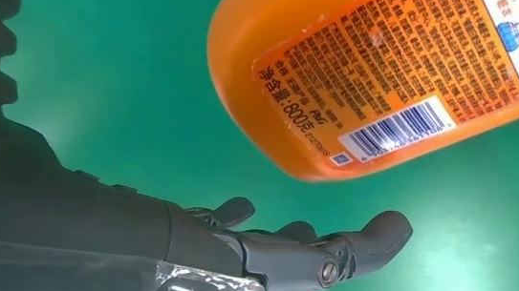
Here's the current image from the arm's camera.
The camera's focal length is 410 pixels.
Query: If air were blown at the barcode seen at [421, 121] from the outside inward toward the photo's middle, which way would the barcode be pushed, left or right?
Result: left
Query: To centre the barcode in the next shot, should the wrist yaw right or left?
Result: right
